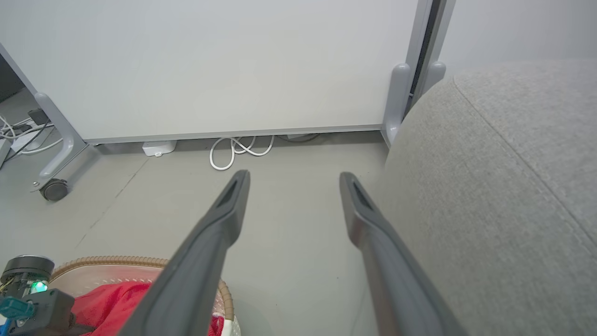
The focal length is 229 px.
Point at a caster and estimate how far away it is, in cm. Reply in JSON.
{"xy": [53, 190], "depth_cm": 60.7}
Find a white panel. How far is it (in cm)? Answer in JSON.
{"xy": [209, 70], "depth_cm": 54.0}
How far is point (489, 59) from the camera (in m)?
0.495
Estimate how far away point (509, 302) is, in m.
0.122
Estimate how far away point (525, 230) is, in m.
0.127
